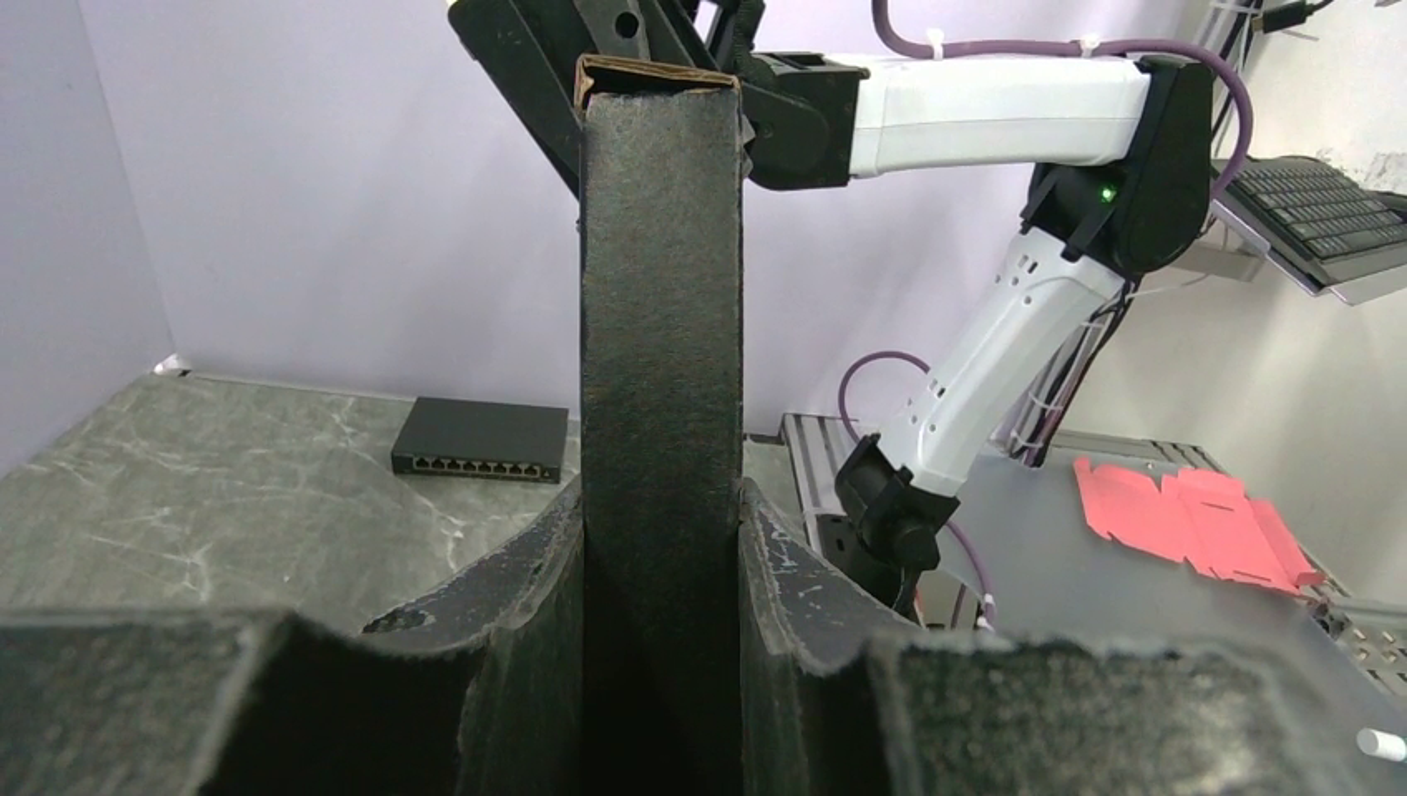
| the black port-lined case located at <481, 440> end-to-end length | 16.0 centimeters |
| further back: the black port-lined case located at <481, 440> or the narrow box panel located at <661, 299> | the black port-lined case |
